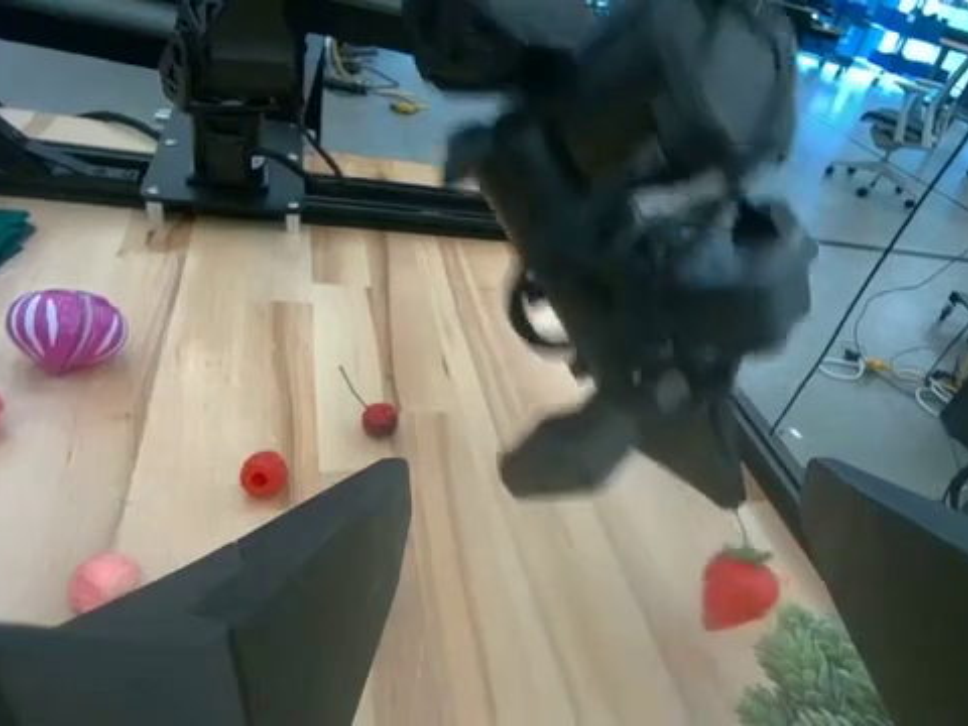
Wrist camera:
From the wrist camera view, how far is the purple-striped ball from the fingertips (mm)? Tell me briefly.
Approximately 383 mm.
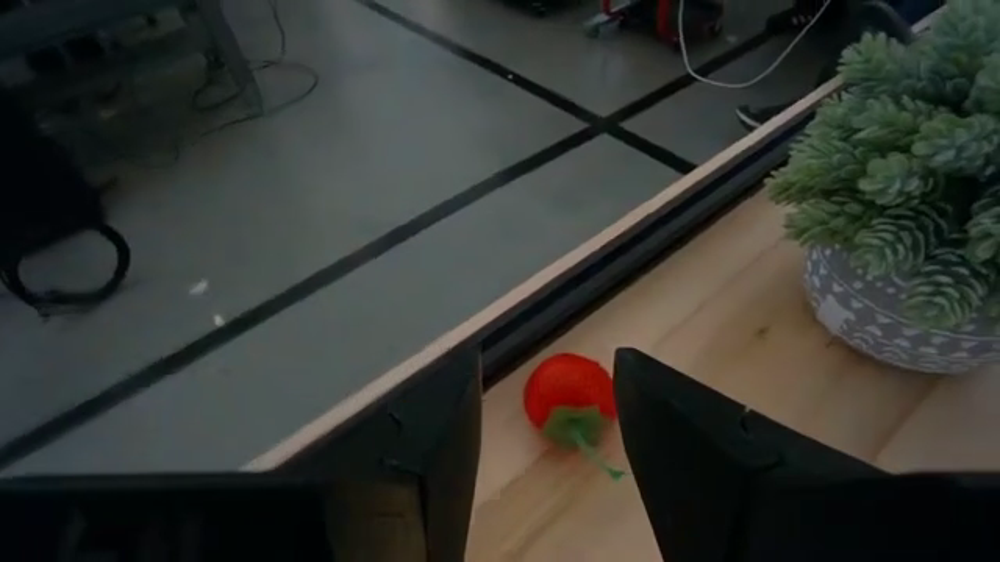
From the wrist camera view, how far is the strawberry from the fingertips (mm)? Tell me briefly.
Approximately 99 mm.
